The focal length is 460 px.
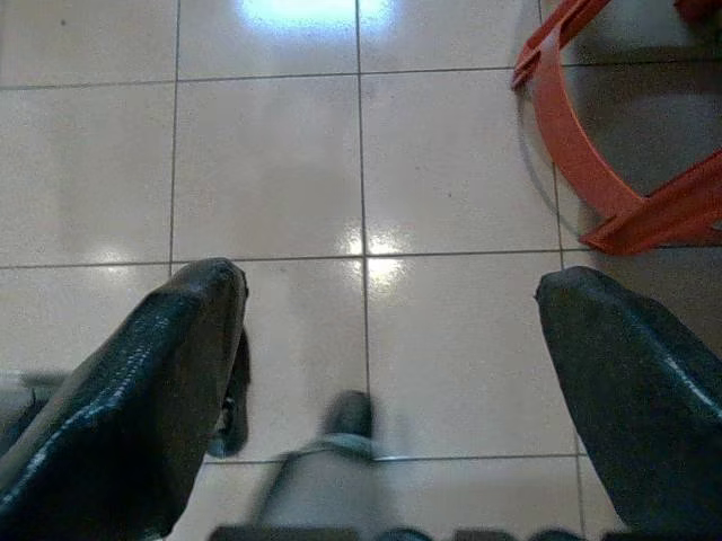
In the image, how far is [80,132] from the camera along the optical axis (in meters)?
0.721

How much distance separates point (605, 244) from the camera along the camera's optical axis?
645 millimetres

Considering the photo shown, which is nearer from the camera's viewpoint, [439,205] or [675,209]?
[675,209]

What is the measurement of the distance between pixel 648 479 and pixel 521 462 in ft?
2.061

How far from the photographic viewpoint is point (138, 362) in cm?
6.1

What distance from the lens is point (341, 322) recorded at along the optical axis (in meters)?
0.653

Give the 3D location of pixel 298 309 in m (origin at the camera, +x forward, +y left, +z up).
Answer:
(0.658, 0.090, -0.064)

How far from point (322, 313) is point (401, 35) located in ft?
1.477

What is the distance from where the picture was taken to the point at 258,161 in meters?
0.701

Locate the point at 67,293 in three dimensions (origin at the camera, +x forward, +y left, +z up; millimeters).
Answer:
(683, 438, -43)

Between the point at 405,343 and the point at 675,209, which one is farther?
the point at 405,343

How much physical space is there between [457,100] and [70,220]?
24.35 inches

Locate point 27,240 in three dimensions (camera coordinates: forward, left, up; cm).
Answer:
(70.2, 51.0, 3.6)

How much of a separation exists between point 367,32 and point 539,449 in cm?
66.6

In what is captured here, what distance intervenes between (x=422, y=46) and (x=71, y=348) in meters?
0.697

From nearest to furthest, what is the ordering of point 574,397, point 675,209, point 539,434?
point 574,397 < point 675,209 < point 539,434

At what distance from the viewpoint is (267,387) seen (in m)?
0.642

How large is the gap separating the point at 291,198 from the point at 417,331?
270 millimetres

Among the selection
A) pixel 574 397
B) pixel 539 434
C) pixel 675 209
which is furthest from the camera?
pixel 539 434

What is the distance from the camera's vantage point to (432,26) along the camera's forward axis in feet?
2.369

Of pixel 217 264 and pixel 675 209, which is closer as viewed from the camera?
pixel 217 264

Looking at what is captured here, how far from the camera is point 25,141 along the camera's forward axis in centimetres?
72.4

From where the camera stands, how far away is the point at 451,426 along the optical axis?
0.630 m
